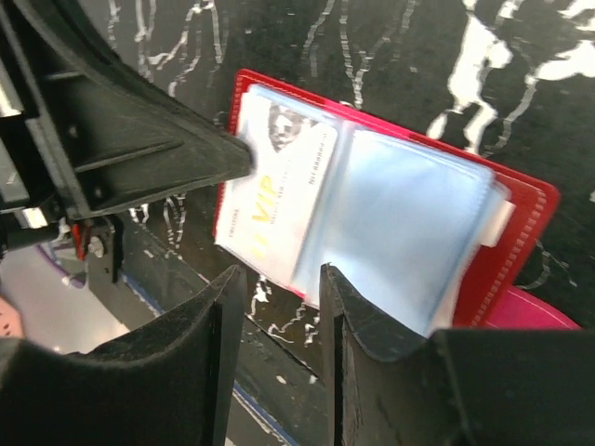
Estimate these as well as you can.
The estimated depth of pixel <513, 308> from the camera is 6 inches.
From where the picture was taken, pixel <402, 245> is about 7 inches away.
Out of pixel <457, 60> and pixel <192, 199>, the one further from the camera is pixel <192, 199>.
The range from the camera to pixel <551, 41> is 5 inches.
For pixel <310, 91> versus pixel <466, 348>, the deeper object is pixel <310, 91>.
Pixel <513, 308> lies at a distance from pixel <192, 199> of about 8 inches.
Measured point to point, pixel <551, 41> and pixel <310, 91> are 4 inches apart.
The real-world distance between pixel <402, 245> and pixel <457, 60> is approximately 3 inches.
